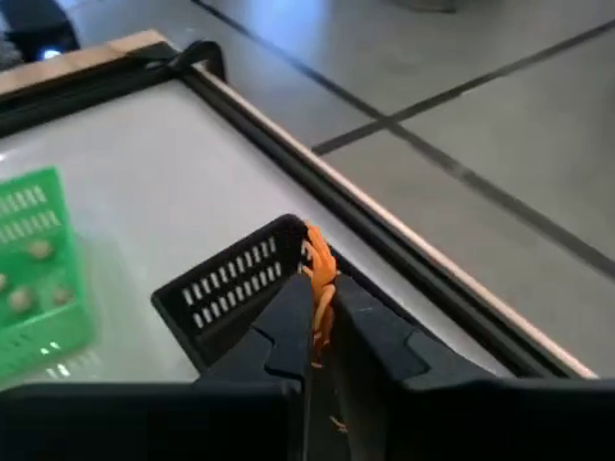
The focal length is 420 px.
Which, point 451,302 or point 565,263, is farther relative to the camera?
point 565,263

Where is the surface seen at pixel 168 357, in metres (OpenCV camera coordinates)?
(-0.095, 0.087, 0.279)

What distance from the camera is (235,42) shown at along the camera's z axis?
2512 millimetres

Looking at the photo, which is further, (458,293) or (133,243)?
(133,243)

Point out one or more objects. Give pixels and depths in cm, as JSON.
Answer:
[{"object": "thin orange trinket", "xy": [317, 274], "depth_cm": 10.8}]

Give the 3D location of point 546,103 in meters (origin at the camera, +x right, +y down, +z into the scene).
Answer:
(1.148, -0.614, 2.044)

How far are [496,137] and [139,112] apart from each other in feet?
5.690

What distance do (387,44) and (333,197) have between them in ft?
7.858

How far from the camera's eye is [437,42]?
2474 millimetres

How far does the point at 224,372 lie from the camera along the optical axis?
60 millimetres

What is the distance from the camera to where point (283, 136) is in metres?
0.430

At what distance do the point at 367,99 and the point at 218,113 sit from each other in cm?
168.3

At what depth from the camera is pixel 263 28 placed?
263.1cm

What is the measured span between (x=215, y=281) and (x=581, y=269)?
4.716 feet

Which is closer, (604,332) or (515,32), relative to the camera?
(604,332)

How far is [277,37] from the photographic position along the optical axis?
253.7 cm

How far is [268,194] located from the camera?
1.279 feet

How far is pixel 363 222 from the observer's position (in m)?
0.348
